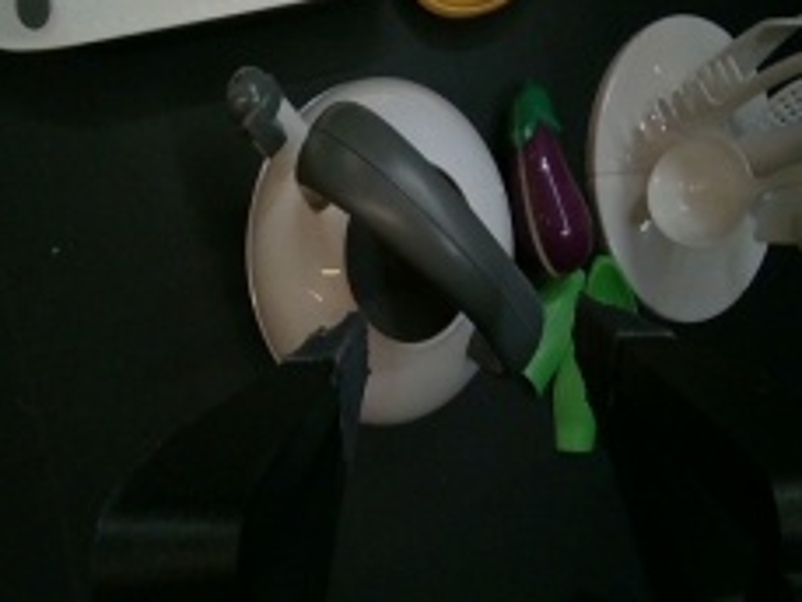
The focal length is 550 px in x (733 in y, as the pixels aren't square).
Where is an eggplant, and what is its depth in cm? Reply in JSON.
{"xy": [551, 218], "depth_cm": 29.3}
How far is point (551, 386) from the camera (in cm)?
34.0
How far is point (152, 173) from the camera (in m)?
0.267
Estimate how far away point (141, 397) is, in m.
0.264
